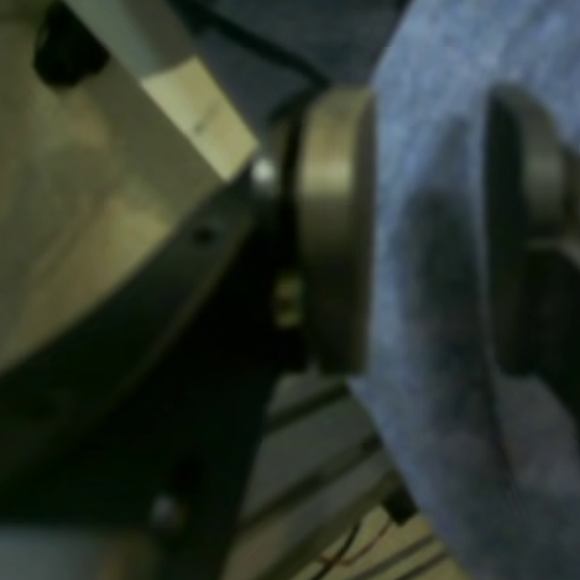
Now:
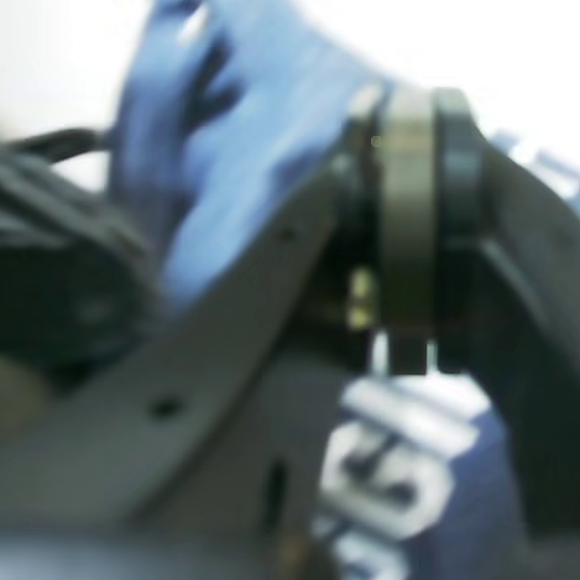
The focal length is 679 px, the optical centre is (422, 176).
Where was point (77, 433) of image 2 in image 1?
on the gripper
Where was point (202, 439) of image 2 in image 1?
on the gripper
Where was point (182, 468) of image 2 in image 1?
on the gripper
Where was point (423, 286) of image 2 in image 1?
on the gripper
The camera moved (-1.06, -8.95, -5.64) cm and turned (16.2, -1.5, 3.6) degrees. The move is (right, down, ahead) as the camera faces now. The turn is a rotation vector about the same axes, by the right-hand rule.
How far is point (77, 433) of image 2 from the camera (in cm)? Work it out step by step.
Match in image 1: it moves with the camera, so can't triangulate
Depth ≈ 5.5 cm
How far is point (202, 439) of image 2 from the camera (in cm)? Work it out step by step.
Match in image 1: it moves with the camera, so can't triangulate
Depth ≈ 5.5 cm
